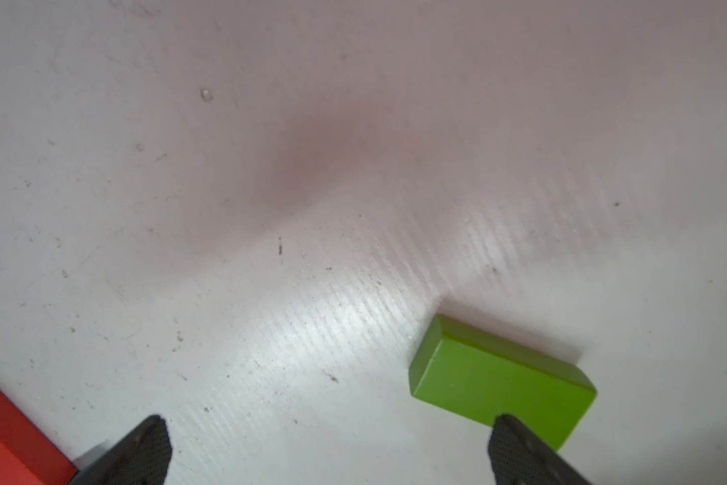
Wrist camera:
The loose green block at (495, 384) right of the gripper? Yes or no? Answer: yes
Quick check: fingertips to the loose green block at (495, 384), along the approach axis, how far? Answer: about 0.030 m
